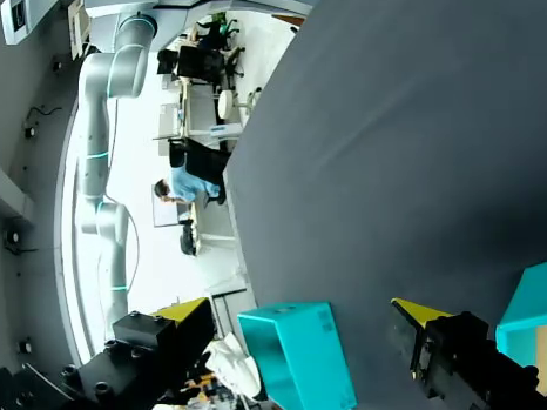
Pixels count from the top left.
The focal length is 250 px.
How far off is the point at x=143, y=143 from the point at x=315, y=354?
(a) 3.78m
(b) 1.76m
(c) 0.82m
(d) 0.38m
(a)
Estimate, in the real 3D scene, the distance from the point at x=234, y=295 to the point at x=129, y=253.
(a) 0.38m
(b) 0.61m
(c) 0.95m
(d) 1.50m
(d)
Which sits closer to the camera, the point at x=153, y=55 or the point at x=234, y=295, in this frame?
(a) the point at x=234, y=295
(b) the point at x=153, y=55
(a)
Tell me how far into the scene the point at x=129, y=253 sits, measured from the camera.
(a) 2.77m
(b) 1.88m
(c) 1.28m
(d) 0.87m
(a)
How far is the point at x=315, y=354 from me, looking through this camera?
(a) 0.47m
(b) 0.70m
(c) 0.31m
(a)
